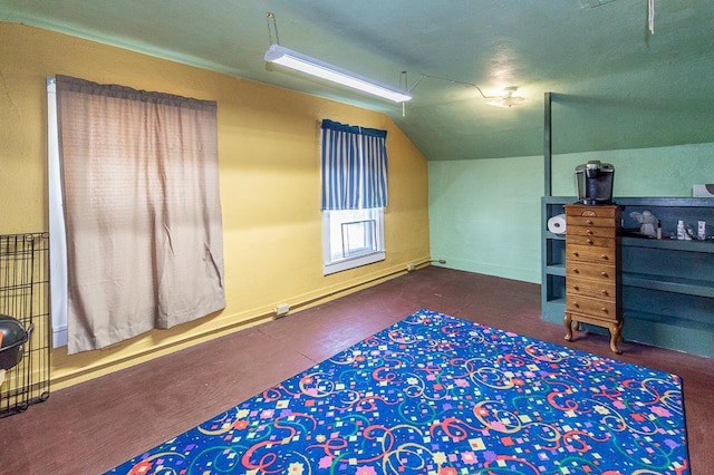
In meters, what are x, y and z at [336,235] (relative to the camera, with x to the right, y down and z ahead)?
(-0.28, -0.02, 4.82)

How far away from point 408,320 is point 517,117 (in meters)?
2.78

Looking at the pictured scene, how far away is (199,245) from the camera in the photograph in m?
3.24

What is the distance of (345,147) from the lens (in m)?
4.63

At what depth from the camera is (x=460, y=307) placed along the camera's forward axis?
165 inches

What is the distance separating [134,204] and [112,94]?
2.73 feet

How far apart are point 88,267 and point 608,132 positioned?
5234 mm

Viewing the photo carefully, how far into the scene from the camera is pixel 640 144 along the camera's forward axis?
13.5 feet

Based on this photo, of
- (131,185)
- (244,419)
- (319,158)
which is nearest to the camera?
(244,419)

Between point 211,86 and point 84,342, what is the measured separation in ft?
7.73

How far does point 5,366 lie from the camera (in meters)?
2.10

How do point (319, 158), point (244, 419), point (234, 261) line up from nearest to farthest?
point (244, 419) < point (234, 261) < point (319, 158)

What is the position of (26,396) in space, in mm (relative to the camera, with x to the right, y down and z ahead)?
(-2250, 1081, 2436)

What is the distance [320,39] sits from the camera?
2.60 m

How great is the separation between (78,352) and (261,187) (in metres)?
2.06

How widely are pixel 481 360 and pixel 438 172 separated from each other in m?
3.93

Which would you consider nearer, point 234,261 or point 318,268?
point 234,261

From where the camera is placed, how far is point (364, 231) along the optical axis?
17.2 ft

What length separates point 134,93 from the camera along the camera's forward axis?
2.80m

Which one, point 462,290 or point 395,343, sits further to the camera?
point 462,290

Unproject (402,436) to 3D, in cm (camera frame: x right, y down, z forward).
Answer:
(25, 112, 201)

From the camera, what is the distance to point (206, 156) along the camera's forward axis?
3.24 meters

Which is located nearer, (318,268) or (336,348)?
(336,348)
